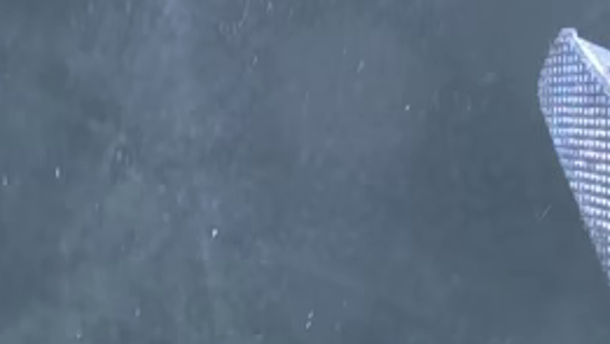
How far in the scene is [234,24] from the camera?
0.324m

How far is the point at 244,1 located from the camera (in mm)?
326

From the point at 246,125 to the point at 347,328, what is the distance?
0.298 feet

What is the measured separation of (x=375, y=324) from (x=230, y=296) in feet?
0.191

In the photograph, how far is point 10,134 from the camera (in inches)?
12.15

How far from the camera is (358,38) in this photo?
1.079 feet

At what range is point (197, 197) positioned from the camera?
31.4cm

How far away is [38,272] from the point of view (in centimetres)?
30.4

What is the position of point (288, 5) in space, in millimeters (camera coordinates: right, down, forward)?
(-8, -72, 328)

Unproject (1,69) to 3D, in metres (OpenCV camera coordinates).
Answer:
(-0.131, -0.044, 0.311)

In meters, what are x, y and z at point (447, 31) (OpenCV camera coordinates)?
(0.060, -0.061, 0.333)

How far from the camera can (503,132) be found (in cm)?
33.0

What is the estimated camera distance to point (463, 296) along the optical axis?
320mm

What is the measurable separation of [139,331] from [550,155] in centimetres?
18.3

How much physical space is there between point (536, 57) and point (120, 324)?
0.677 ft

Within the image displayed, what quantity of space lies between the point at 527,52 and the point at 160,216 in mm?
171

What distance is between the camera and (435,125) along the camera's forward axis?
0.327 metres

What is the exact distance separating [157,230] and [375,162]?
94 mm
